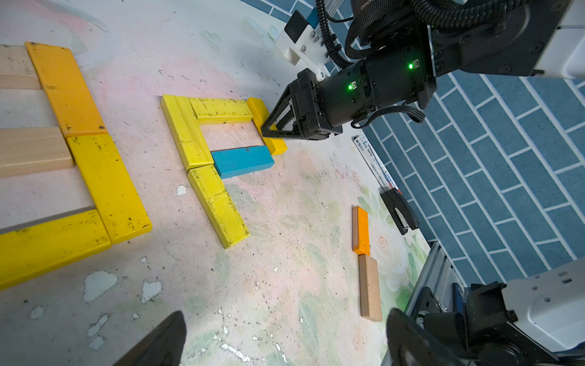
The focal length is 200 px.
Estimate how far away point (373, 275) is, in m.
0.34
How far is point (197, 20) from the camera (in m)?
0.35
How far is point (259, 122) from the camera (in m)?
0.32
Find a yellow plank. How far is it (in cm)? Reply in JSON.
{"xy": [100, 164], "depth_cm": 17.4}
